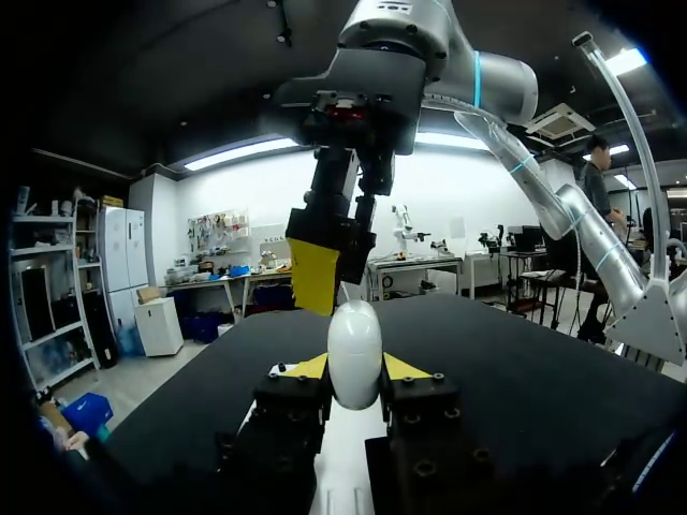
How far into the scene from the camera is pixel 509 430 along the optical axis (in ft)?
0.454

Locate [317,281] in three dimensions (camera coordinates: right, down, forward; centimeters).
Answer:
(-1.9, 0.5, 9.9)

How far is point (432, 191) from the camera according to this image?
10.192 feet

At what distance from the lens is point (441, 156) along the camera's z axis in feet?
10.179

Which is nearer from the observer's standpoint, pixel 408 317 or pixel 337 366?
pixel 337 366

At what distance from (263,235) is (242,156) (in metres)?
1.363

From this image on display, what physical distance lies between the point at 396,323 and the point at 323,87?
477 millimetres

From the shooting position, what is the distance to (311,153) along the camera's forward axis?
2.988 m

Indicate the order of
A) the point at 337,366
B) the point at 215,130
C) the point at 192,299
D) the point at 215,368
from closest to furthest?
the point at 337,366
the point at 215,368
the point at 215,130
the point at 192,299

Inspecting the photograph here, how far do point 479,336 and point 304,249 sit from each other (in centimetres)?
39.4

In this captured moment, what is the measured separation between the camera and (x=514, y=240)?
2404mm

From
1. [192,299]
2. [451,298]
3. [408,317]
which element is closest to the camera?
[408,317]

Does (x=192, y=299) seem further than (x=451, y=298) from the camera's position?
Yes

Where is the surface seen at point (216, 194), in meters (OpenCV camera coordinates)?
(-2.233, -1.179, 2.887)

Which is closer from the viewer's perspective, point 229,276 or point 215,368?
point 215,368

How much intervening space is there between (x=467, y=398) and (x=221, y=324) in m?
2.928

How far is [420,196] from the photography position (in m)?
3.098

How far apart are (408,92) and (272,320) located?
0.622 m

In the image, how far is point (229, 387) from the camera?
0.841 ft

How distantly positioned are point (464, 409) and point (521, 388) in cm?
8.2

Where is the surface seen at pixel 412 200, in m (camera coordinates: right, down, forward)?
(0.766, -1.008, 3.092)

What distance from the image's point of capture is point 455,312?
1.721ft

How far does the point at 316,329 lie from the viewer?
1.640 ft
